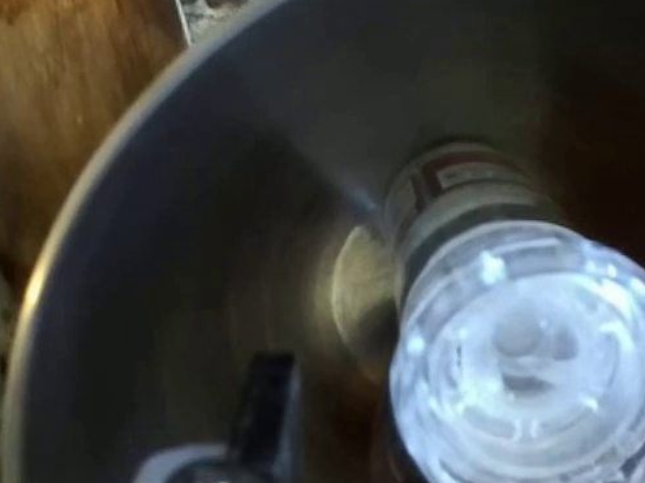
- For this image, determine the depth of the spot at pixel (71,392). [inches] Leave out the unit.
= 6.8
- Estimate how far the spot at pixel (20,283) lies from the spot at pixel (364,171) in the physical scene. [inches] Leave out the unit.
= 4.0
- what is distance of the spot at pixel (8,410) to the camera
[inches] Leave out the unit.
= 6.1
- What's the range from the camera to the spot at pixel (20,283) in inches? Leave out the unit.
= 10.9
- In this picture, how far from the camera is the spot at pixel (583,106) in inches? Leave out the unit.
= 9.8
- Along the viewing direction, how far away is the spot at pixel (125,367) in inches? Leave out the unit.
= 7.6
- So is the spot at pixel (37,439) further from the camera than 10 in, would you say? Write 1 for yes and 0 for no.
= 0
- Could you work out the distance between the spot at pixel (583,106) and the spot at pixel (8,410) in inches? Leave out the unit.
= 6.4
